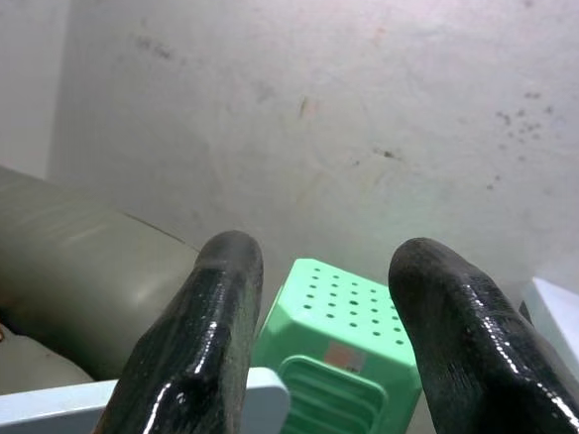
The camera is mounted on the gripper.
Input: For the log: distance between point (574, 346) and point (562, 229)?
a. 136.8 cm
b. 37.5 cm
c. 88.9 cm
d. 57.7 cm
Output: b. 37.5 cm
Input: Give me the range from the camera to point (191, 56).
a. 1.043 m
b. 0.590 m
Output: a. 1.043 m
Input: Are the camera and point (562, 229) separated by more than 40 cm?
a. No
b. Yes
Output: b. Yes
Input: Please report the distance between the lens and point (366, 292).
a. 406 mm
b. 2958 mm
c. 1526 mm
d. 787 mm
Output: d. 787 mm
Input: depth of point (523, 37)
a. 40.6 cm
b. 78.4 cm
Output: b. 78.4 cm
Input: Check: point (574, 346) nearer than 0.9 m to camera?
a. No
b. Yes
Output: b. Yes
